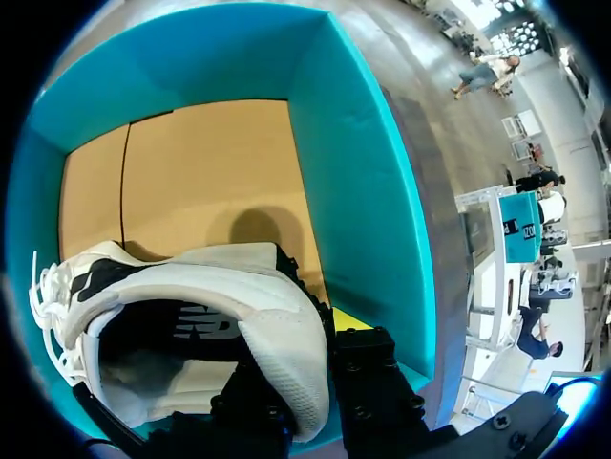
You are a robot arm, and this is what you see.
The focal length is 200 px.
Relative to the camera, the raw brown cardboard floor at (191, 171) sits at a depth of 16.8 cm.
Relative to the camera, the white sneaker at (191, 288) sits at a depth of 7.0 cm.
Relative to the camera, point (403, 145) sits at a depth of 9.2 cm.
Relative to the camera, point (153, 253) sits at a depth of 14.7 cm.
Relative to the camera, point (373, 164) sits at a depth of 10.7 cm.
Relative to the camera, point (238, 114) sits at a depth of 18.8 cm.
Along the camera's viewing axis, point (167, 277) is 7.0 cm out.
The camera's distance to point (420, 223) comes out to 9.1 cm.
